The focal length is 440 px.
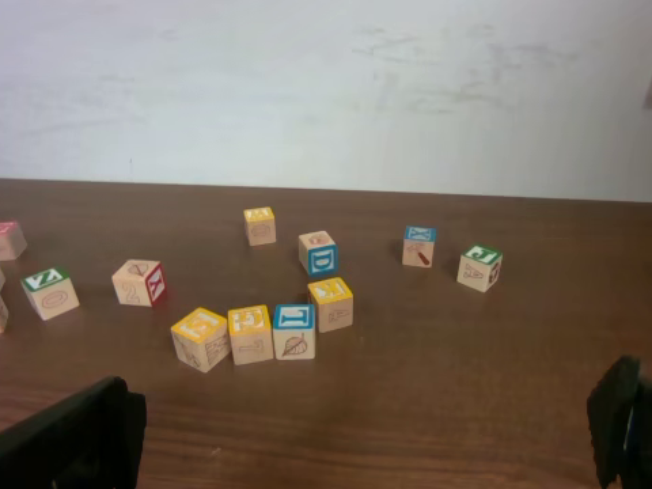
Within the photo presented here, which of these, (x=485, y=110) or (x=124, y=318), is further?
(x=485, y=110)

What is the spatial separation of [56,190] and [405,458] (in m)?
0.611

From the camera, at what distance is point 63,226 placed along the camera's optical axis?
0.548 m

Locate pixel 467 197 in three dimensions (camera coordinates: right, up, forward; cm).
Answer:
(20.0, 6.6, 60.9)

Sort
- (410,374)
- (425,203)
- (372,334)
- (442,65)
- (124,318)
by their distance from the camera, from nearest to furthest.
(410,374) < (372,334) < (124,318) < (442,65) < (425,203)

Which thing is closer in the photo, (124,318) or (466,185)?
(124,318)

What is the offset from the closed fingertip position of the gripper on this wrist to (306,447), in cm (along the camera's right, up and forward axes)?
(-1.7, -9.3, 18.3)

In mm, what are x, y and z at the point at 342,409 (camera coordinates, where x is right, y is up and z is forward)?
(12, -113, 303)

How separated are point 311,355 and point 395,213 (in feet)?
0.903

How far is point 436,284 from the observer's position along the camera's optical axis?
429 mm

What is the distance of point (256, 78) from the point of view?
0.575 metres

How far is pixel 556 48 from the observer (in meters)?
0.518

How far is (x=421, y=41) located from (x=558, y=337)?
0.378 meters

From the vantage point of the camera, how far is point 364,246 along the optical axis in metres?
0.495

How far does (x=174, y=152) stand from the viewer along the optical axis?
636 millimetres

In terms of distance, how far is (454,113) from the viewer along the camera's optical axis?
0.569 m

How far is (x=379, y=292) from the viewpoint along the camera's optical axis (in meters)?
0.419

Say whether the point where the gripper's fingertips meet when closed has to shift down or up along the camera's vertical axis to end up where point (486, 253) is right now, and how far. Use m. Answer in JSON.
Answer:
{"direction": "up", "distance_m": 0.026}

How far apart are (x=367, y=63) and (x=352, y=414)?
0.428 metres

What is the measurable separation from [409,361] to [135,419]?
0.894 ft

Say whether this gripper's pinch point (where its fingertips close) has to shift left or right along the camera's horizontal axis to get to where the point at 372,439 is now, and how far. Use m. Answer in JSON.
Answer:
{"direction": "right", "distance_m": 0.026}

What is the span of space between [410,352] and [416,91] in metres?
0.357

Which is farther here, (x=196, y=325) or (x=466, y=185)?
(x=466, y=185)

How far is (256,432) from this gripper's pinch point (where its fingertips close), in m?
0.219

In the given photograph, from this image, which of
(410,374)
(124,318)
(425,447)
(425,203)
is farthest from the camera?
(425,203)

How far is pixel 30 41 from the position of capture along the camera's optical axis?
1.903ft

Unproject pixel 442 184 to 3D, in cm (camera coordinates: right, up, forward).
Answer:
(16.6, 8.6, 61.9)
